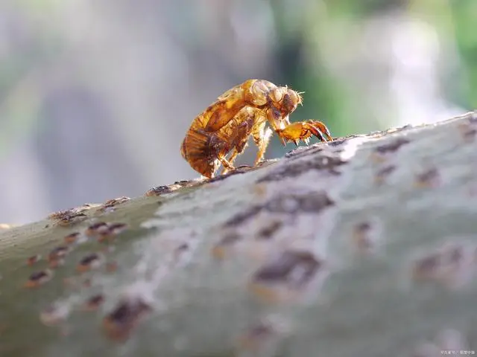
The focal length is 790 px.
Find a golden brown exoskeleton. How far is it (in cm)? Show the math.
Position in the image: (244, 124)
Edges: (180, 148), (301, 102)
Size in pixels = sqrt((301 - 180)^2 + (148 - 102)^2) = 129 px
Real size ≈ 2.8 cm
Depth = focal length * real size / size in pixels = 790 * 2.8 / 129 = 17.1 cm
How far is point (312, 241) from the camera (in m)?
0.11
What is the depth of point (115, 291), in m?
0.11
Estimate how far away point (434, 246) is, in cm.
10.4
